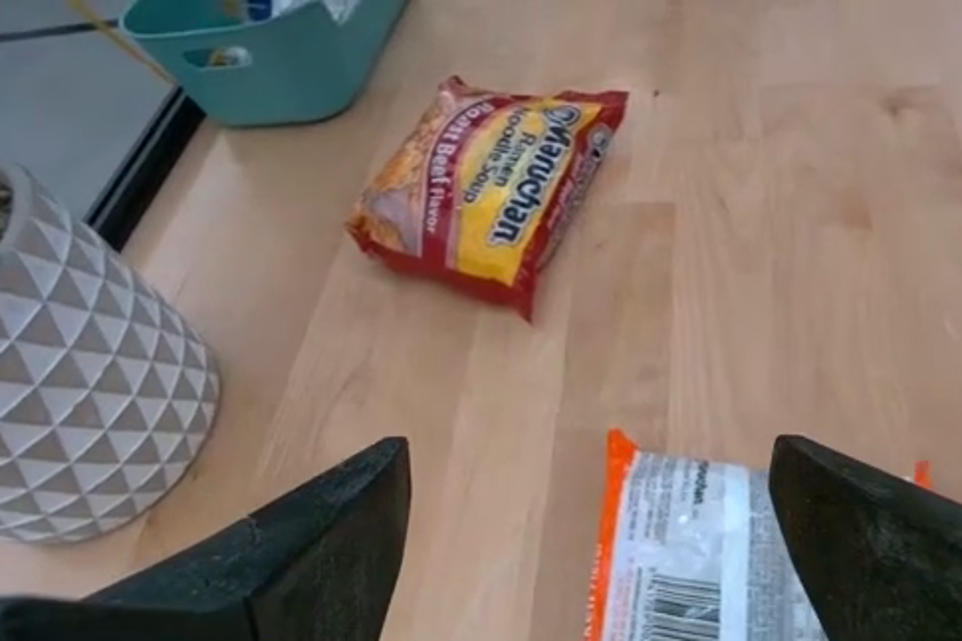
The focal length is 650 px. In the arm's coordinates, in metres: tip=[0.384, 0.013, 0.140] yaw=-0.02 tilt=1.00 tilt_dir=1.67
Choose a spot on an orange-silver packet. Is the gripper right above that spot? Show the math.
Orange-silver packet: at (713, 598)
Going straight down, the gripper lands at: (638, 639)
Error right in the image ≈ 0.024 m
Error up in the image ≈ 0.010 m
Image right, in the arm's axes = (cos(yaw), sin(yaw)) = (cos(-0.02), sin(-0.02)) = (1.000, -0.020)
Image up, in the arm's axes = (-sin(yaw), cos(yaw)) = (0.020, 1.000)
Move = error right × image right + error up × image up = 0.024 × (1.000, -0.020) + 0.010 × (0.020, 1.000) = (0.024, 0.010) m
Target = tip + move = (0.384, 0.013) + (0.024, 0.010) = (0.408, 0.023) m
Distance to move = √(0.024² + 0.010²) = 0.026 m
Lined up (within 0.02 m)? 0.026 ≥ 0.02, so no
